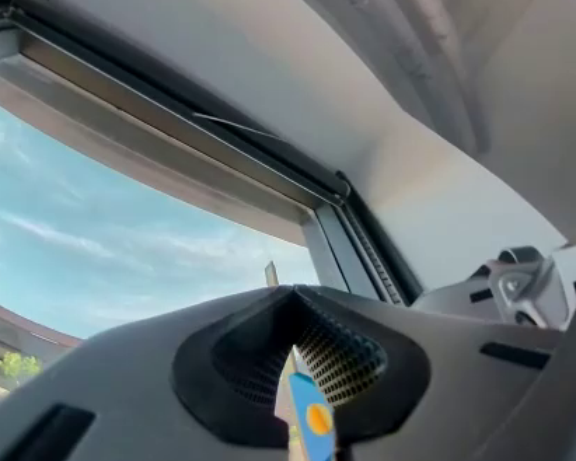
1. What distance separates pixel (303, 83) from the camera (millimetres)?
Looks like 379 mm.
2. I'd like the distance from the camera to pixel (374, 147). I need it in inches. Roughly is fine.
21 in, roughly.
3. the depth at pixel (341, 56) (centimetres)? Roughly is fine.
Maybe 35 cm.
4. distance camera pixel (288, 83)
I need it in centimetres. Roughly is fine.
Roughly 38 cm from the viewpoint.
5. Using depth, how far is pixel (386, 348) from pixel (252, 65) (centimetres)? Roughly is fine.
~47 cm
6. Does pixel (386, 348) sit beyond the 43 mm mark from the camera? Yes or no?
Yes.
